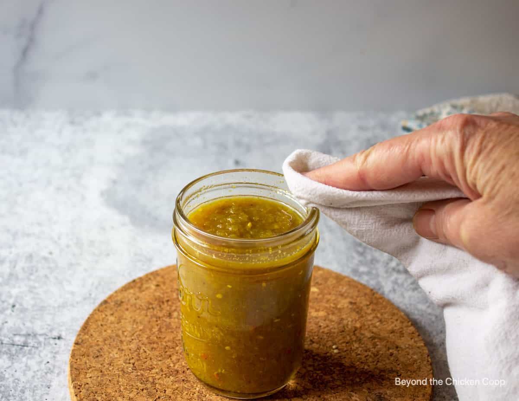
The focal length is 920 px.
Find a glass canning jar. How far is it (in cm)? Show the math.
Location: (244, 289)
Edge pixels: (239, 171), (247, 398)
Apparent span = √((247 − 239)² + (398 − 171)²) = 227 px
Actual span ≈ 11.4 cm
Distance = focal length × actual span / apparent span = 920 × 11.4 / 227 = 46.2 cm
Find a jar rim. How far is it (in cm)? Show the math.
Location: (244, 242)
Edge pixels: (174, 206), (316, 224)
Apparent span = √((316 − 174)² + (224 − 206)²) = 143 px
Actual span ≈ 6.9 cm
Distance = focal length × actual span / apparent span = 920 × 6.9 / 143 = 44.4 cm
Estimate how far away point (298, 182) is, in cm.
44.9
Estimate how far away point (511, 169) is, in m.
0.402
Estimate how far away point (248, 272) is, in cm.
44.1
